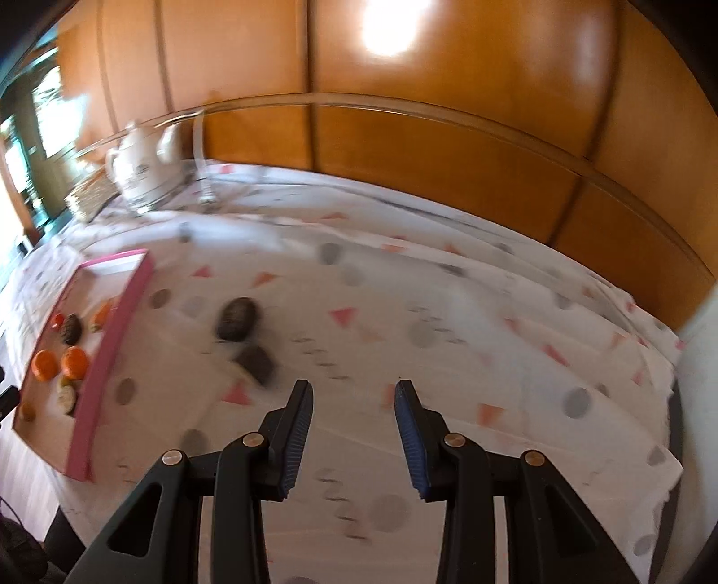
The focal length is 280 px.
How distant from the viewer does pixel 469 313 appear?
0.258 meters

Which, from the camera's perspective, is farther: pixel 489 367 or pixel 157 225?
pixel 157 225

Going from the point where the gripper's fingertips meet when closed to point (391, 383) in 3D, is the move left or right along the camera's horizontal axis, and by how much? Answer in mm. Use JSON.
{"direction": "right", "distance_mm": 32}

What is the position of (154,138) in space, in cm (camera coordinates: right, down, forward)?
(-37.6, -33.2, 34.2)

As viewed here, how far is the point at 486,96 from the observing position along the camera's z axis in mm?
221

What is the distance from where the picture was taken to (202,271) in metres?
0.303

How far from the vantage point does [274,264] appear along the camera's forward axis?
1.027ft

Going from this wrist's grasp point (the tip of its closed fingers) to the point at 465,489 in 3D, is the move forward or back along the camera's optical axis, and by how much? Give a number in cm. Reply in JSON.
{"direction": "back", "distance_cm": 7.5}

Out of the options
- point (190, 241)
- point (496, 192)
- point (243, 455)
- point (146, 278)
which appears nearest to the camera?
point (243, 455)

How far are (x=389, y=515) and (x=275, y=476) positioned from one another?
0.151 meters

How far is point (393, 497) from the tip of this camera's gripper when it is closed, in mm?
113

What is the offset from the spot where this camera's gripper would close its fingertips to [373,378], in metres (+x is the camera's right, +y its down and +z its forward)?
(0.016, 0.019, 0.105)

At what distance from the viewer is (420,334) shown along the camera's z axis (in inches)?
10.30

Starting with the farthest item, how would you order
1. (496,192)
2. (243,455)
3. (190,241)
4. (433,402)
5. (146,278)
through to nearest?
(190,241), (496,192), (146,278), (433,402), (243,455)

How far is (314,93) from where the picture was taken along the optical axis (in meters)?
0.306

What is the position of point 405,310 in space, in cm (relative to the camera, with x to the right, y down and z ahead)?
(5.4, -0.4, 27.9)

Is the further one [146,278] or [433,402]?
[146,278]

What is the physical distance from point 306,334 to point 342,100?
32.2 centimetres

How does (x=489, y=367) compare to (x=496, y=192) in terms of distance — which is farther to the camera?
(x=496, y=192)

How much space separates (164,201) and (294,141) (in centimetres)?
28.7

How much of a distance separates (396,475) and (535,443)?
0.131 meters

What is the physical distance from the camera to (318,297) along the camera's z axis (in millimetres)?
287

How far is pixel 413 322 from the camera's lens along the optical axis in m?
0.270

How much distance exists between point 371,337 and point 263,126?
394mm

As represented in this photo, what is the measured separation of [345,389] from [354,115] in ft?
1.151

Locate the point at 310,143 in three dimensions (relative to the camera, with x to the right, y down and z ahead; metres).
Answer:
(-0.068, -0.271, 0.376)

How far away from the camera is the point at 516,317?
0.256m
